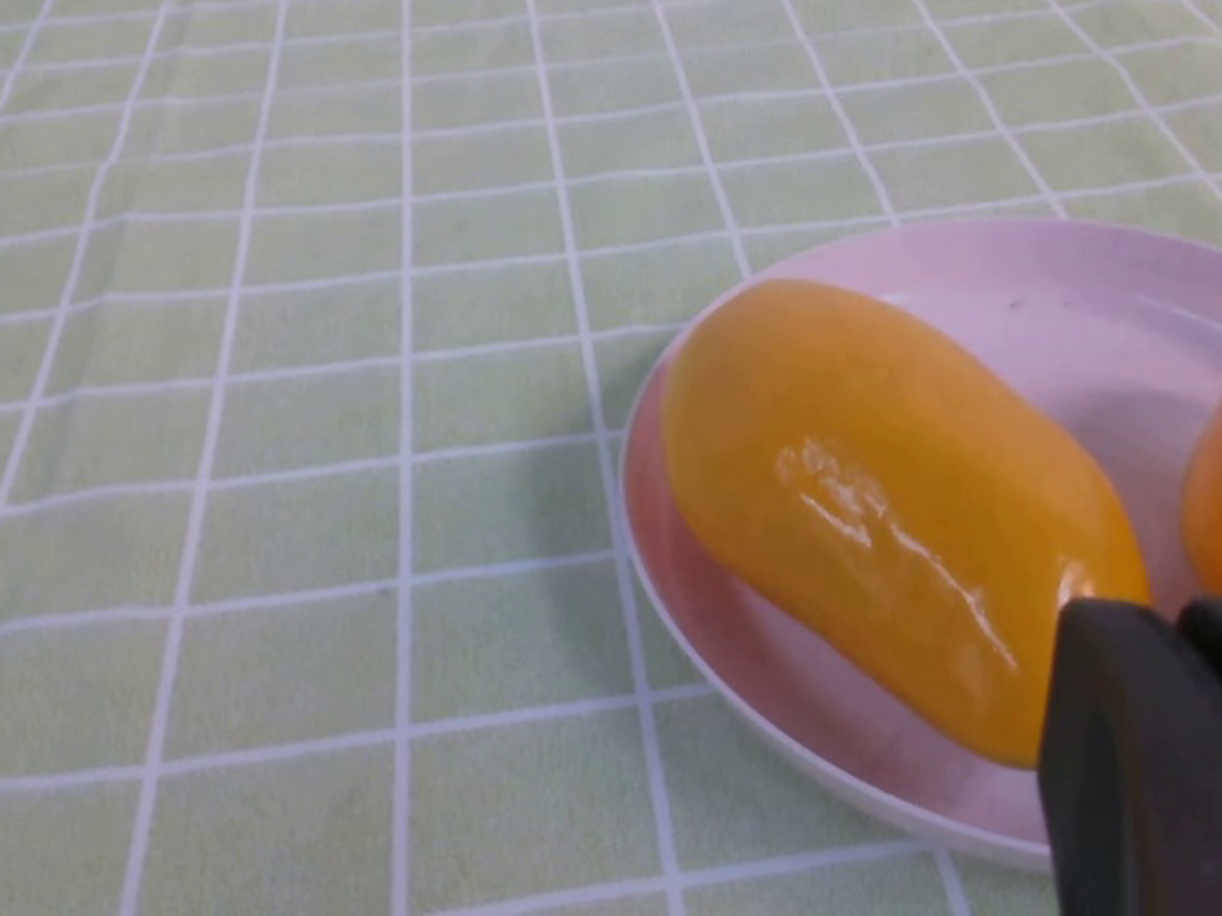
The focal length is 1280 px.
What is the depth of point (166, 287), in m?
0.374
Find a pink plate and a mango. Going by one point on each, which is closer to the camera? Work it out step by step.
Pink plate: pixel (1110, 321), depth ≈ 33.6 cm
Mango: pixel (855, 464), depth ≈ 23.3 cm
Comparison: 23.3 < 33.6
Closer to the camera: mango
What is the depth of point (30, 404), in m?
0.338
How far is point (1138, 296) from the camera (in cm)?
33.8
